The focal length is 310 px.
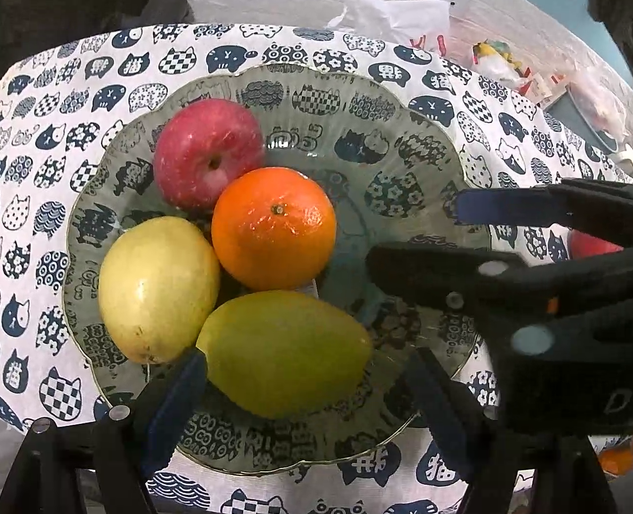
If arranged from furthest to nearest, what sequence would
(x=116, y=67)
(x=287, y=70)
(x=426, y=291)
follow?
(x=116, y=67) → (x=287, y=70) → (x=426, y=291)

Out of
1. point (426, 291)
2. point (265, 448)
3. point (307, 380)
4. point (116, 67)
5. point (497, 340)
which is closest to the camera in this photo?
point (497, 340)

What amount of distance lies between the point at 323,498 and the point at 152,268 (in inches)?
6.19

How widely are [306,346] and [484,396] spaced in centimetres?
14.1

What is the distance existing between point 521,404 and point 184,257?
5.48 inches

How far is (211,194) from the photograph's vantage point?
0.16m

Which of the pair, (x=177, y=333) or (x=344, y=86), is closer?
(x=177, y=333)

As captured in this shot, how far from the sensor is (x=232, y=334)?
12.2cm

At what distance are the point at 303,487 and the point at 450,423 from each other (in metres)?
0.12

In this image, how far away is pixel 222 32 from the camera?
23.0 centimetres

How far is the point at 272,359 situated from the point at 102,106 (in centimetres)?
28.8

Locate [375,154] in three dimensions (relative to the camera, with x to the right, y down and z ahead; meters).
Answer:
(0.045, -0.077, 0.217)

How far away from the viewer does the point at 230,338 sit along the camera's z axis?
0.12 metres

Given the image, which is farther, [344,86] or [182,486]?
[344,86]

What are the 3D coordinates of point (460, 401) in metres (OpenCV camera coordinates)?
(0.043, 0.042, 0.076)

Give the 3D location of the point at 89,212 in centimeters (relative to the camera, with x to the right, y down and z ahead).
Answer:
(-16.9, -3.5, 17.9)

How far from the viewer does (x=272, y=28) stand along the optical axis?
0.778ft

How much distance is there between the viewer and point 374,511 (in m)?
0.13

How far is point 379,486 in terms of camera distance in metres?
0.14

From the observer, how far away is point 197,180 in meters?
0.16

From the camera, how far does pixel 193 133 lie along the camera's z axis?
0.15 metres

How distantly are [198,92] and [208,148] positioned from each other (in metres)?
0.07

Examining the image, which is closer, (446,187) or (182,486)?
(182,486)
